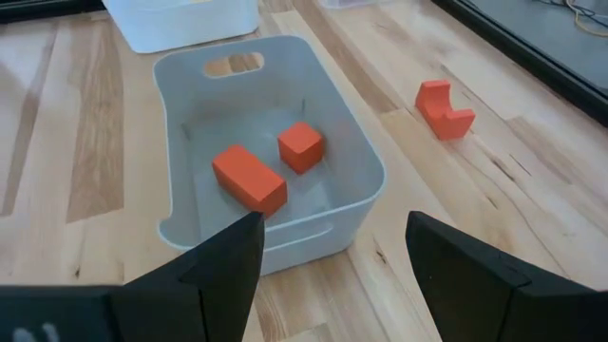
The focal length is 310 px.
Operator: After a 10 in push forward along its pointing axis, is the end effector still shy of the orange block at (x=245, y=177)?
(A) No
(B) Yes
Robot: A
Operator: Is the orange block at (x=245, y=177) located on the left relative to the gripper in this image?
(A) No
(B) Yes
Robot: B
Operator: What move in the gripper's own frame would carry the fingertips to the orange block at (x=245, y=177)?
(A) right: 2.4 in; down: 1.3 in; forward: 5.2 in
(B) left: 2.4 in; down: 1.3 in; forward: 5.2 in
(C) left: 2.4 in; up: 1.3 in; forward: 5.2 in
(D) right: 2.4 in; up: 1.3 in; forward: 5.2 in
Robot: B
